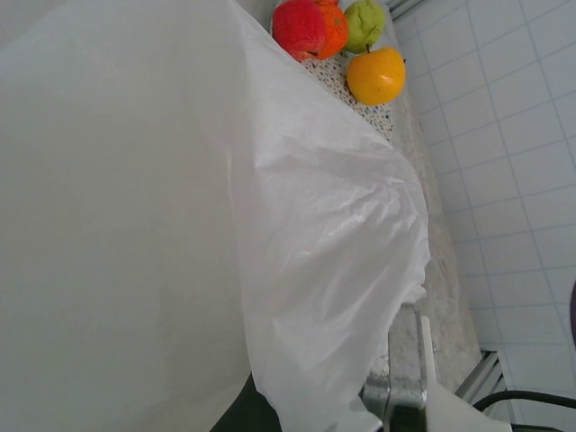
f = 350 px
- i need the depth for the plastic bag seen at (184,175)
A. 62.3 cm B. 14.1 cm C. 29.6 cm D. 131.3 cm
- C
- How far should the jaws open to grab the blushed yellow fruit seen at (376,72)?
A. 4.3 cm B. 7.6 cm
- B
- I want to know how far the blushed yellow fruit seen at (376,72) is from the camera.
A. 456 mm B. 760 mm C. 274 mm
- A
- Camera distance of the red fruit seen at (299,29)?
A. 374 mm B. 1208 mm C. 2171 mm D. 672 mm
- A
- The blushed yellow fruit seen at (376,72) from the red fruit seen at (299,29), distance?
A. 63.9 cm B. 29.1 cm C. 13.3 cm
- C
